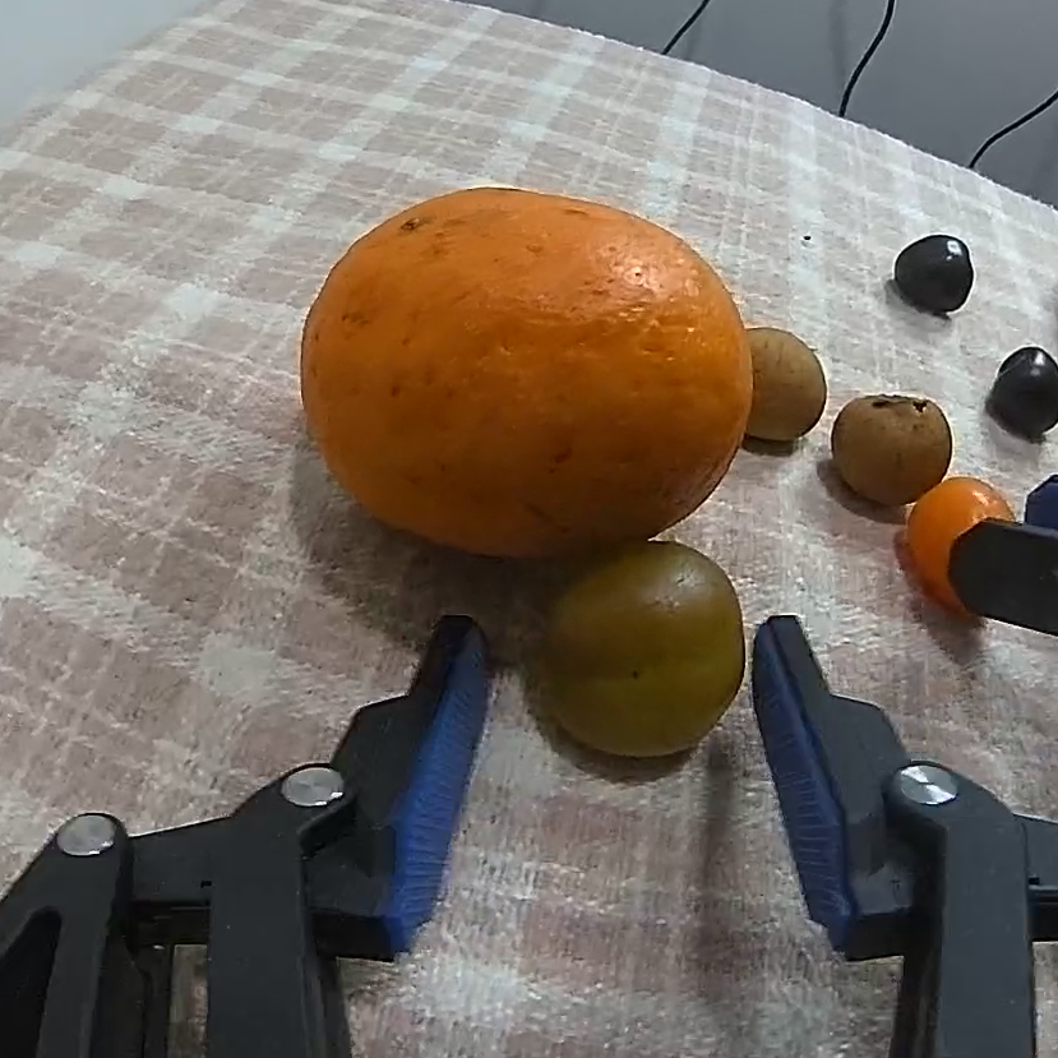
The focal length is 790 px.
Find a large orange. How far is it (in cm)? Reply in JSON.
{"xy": [525, 374], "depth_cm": 9.5}
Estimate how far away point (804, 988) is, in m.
0.096
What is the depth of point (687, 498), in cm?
11.4
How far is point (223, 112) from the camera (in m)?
0.214
